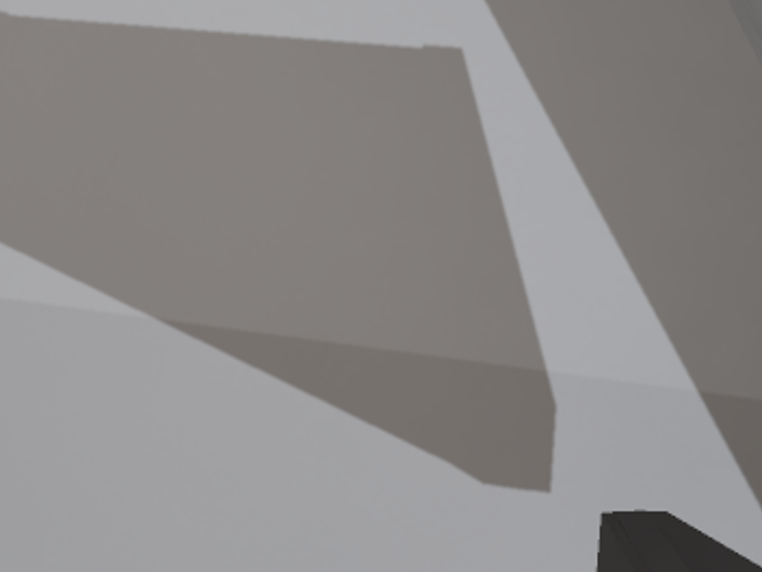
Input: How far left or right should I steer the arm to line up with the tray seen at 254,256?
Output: 0.009 m to the right
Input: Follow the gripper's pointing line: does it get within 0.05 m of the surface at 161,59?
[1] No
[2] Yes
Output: [2]
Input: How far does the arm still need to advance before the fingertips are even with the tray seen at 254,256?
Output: 0.018 m
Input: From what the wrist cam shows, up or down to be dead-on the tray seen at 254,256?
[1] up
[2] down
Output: [1]
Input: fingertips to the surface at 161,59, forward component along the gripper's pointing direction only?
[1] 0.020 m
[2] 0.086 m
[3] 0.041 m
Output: [1]
